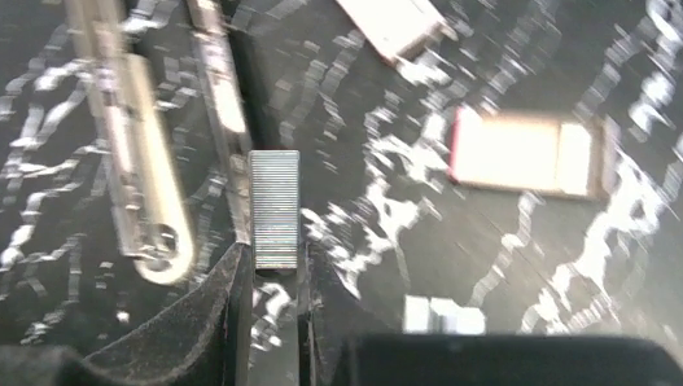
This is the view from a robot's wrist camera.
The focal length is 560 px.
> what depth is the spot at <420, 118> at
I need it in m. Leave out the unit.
0.318
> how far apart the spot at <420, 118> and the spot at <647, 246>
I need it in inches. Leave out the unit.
5.1
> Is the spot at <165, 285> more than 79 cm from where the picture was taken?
no
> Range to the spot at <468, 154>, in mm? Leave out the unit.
299
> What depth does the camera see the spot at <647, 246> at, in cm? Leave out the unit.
28.0
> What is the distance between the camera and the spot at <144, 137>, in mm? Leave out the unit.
343
